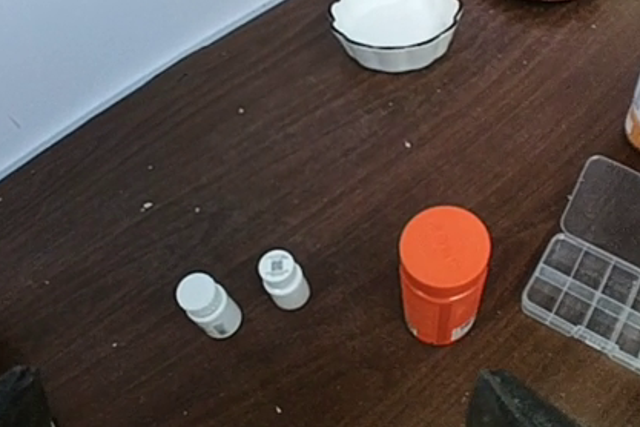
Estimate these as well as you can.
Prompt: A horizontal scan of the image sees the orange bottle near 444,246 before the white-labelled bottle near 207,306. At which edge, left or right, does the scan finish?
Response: left

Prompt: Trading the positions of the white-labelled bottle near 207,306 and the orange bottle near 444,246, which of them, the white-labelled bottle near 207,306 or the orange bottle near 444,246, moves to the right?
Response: the white-labelled bottle

